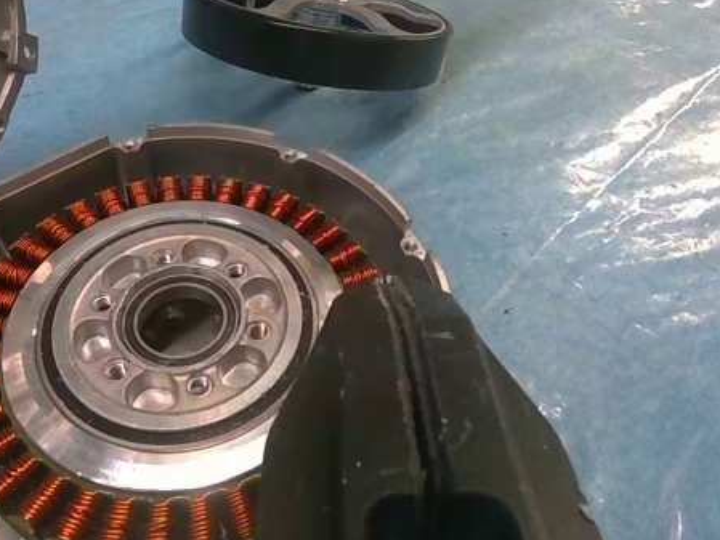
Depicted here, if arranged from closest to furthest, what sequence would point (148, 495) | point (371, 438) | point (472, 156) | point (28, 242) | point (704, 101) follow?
1. point (371, 438)
2. point (148, 495)
3. point (28, 242)
4. point (472, 156)
5. point (704, 101)

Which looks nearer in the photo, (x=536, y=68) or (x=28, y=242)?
(x=28, y=242)

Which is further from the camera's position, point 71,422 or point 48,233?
point 48,233

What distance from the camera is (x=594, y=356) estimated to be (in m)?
0.156

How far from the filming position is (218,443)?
9.8cm

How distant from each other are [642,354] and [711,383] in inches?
0.65

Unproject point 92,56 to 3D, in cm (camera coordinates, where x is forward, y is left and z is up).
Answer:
(20.5, 9.1, 7.3)

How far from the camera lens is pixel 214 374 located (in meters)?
0.104

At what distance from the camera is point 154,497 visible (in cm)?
9.3

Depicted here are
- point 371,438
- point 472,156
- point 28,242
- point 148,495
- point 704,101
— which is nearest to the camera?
point 371,438

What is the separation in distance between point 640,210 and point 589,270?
0.109 feet

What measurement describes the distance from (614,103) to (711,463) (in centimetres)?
13.2

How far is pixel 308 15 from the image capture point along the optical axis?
0.178 m

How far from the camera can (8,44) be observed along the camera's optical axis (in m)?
0.116

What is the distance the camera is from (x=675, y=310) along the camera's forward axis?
0.170 meters

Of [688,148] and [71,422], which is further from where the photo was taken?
[688,148]

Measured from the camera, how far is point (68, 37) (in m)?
0.211

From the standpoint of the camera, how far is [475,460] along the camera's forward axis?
0.062 meters

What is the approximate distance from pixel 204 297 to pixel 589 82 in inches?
7.01

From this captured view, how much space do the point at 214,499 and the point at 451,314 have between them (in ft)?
0.151

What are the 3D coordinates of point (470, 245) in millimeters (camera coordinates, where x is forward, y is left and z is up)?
(174, -30, 7)

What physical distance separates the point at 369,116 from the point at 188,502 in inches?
5.59

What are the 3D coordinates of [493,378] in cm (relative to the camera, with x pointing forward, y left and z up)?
(7.2, -1.5, -1.2)
